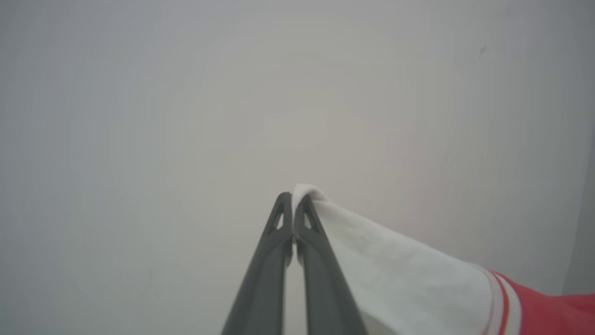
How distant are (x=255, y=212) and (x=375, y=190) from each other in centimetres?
22.5

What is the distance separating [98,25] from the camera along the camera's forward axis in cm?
36.5

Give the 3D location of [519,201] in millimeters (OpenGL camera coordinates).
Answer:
(438, -79, -429)

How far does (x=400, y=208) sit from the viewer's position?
43.0 centimetres

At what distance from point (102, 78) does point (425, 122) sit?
1.855 feet

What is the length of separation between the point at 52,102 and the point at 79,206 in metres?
0.184

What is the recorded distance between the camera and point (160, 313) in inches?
15.92

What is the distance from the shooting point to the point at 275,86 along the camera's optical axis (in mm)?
402

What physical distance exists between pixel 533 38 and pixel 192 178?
0.675 metres

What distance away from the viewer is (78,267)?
0.383m

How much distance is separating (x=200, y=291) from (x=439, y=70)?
0.584 meters

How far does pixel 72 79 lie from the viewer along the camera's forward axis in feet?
1.201

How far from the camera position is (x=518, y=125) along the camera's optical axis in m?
0.412

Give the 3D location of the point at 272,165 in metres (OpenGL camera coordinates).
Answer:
(-0.043, -0.008, -0.410)

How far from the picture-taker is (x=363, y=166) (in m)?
0.419

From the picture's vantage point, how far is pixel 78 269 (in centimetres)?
38.3

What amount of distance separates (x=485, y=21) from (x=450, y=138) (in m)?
0.224

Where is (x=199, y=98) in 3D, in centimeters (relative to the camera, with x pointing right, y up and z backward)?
(-16.7, 10.7, -39.0)
